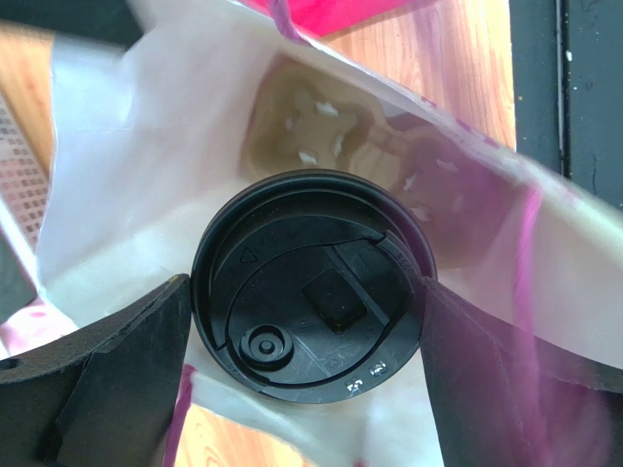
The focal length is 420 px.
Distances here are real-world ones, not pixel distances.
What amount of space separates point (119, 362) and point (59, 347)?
1.2 centimetres

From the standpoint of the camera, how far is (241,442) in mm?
508

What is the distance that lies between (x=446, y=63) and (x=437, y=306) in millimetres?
277

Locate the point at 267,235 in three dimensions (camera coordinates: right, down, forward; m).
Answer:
(-0.013, 0.001, 0.127)

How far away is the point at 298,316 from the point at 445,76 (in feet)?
0.931

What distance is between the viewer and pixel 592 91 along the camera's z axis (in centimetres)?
32.6

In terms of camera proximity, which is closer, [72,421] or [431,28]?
[72,421]

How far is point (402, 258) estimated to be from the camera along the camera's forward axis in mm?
129

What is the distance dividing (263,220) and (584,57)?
0.321 metres

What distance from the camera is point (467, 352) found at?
10.5cm

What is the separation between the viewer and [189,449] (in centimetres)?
52.8

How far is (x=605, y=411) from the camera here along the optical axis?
2.22 inches

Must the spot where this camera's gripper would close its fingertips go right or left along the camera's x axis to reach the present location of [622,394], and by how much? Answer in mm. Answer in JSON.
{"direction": "right", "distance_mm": 42}

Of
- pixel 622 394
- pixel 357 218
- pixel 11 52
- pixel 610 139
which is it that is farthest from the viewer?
pixel 11 52

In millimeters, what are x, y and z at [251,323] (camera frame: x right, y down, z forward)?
(-20, 29, 137)

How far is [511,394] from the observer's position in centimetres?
8.2

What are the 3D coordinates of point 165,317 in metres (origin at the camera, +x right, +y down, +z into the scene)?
(-0.041, 0.024, 0.119)

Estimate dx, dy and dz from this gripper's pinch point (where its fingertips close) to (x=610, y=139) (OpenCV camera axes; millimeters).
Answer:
(239, -95, 183)

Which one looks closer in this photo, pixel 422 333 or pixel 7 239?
pixel 422 333

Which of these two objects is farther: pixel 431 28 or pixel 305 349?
pixel 431 28

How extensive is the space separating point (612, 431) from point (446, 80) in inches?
13.20

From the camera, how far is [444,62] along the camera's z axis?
0.342m

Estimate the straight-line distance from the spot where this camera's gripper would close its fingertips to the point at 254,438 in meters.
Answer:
0.425

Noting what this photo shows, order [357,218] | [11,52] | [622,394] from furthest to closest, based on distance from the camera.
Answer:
[11,52]
[357,218]
[622,394]

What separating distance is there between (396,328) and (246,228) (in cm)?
5.9

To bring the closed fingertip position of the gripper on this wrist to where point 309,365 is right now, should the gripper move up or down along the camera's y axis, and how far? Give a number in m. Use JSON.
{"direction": "down", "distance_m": 0.024}

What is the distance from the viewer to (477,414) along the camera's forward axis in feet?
0.320
